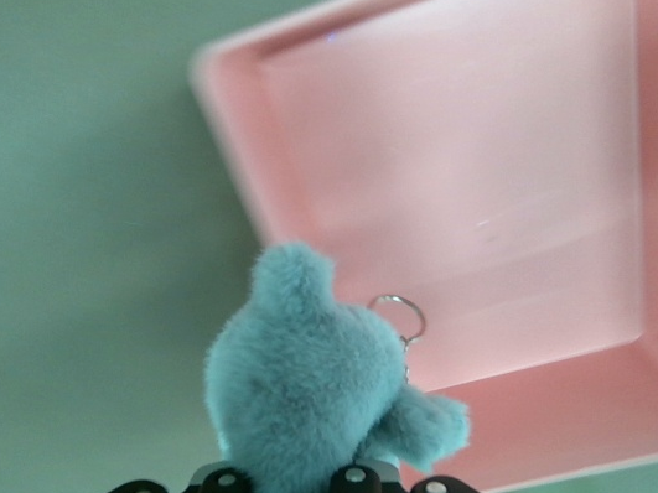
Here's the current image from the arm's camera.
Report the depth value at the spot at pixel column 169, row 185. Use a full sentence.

In this image, the depth of the spot at pixel column 169, row 185 is roughly 32.8 cm.

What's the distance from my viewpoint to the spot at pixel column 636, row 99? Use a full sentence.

In camera coordinates, the spot at pixel column 636, row 99 has a depth of 30.1 cm.

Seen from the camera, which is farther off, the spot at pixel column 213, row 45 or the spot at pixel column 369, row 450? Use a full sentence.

Between the spot at pixel column 213, row 45 and the spot at pixel column 369, row 450, the one lying at greater depth is the spot at pixel column 213, row 45.

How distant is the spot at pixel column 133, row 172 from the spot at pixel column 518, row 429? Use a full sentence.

A straight line from the spot at pixel column 518, row 429 to the spot at pixel column 133, row 172 would be 33.5 cm long.

